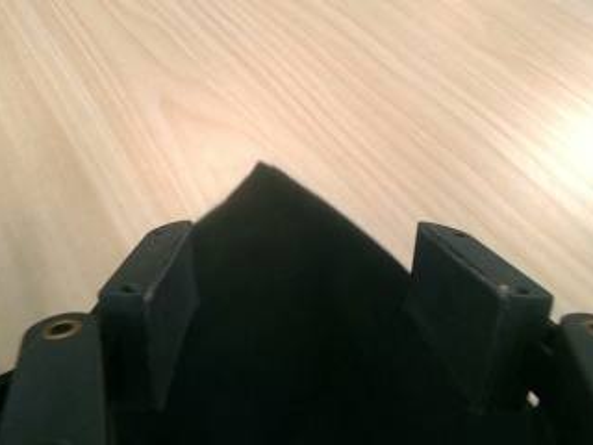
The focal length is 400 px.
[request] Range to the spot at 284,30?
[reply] 24.2 centimeters.
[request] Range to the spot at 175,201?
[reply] 18.6 centimeters.
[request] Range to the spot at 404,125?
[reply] 21.1 centimeters.
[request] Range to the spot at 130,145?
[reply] 20.0 centimeters.
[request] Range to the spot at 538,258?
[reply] 18.1 centimeters.
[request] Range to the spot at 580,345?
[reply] 6.5 centimeters.
